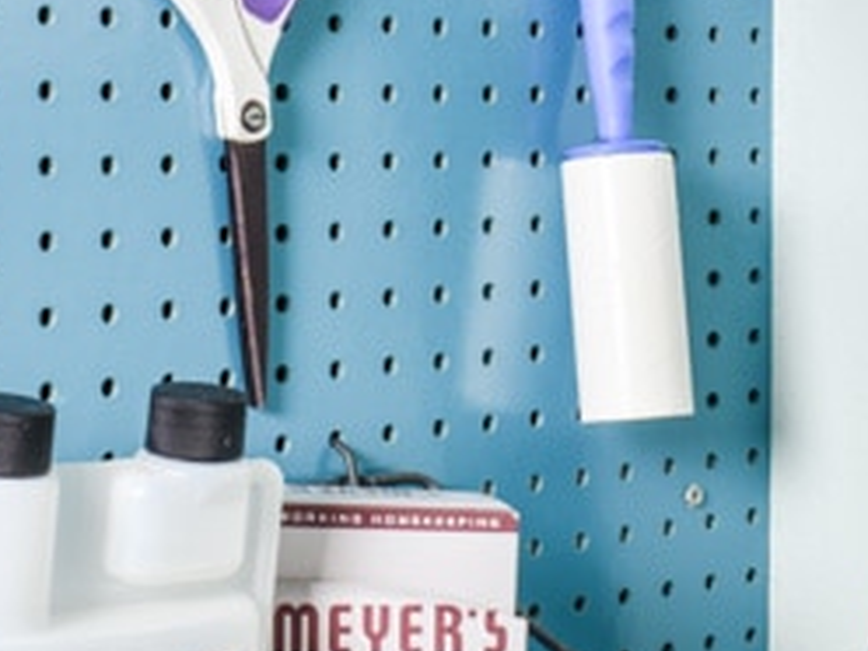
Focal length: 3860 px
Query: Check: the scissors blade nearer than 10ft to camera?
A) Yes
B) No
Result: A)
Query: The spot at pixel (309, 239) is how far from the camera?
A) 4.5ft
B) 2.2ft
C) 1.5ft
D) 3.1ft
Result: A)
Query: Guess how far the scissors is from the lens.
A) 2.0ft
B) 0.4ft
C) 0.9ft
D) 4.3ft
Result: D)
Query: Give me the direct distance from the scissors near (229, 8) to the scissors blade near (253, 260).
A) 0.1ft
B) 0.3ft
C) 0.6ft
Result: B)
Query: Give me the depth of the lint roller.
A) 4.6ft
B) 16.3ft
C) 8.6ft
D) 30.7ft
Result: A)
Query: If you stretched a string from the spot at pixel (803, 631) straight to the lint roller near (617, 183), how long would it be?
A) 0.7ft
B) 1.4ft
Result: A)
